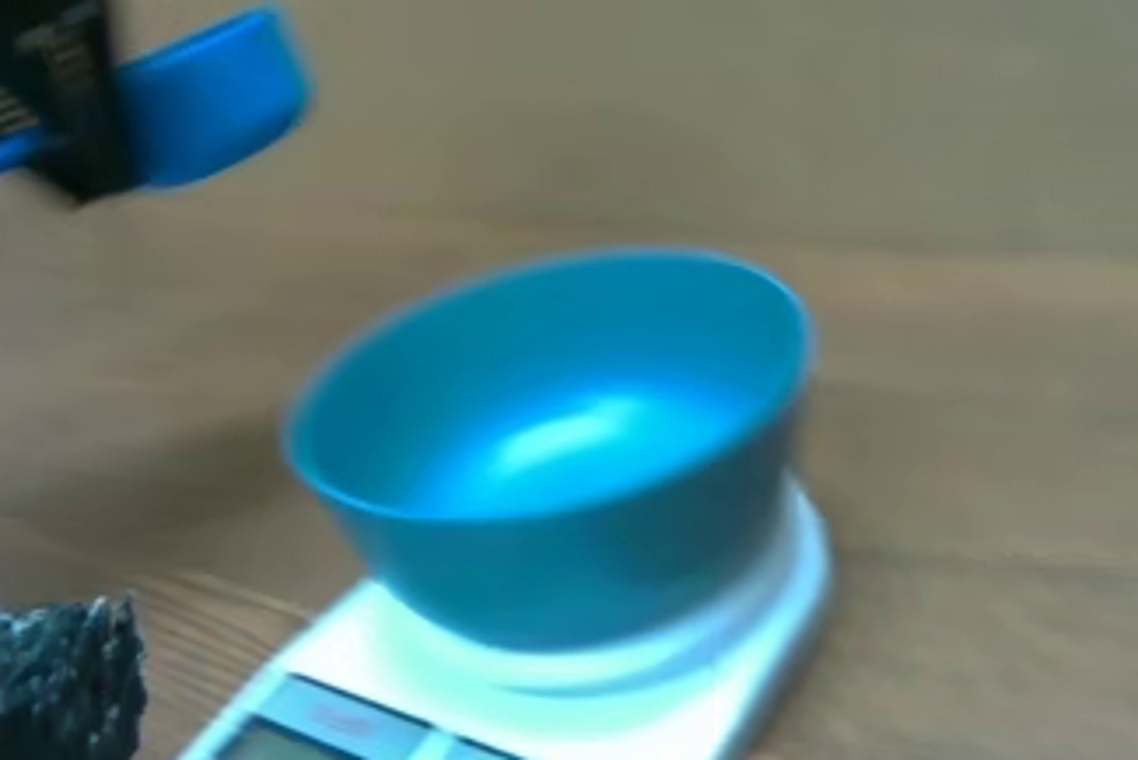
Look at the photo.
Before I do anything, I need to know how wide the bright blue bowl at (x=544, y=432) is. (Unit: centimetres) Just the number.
13.7
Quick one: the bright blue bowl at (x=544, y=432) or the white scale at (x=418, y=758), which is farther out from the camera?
bright blue bowl
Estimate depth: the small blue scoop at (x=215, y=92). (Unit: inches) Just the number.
16.1
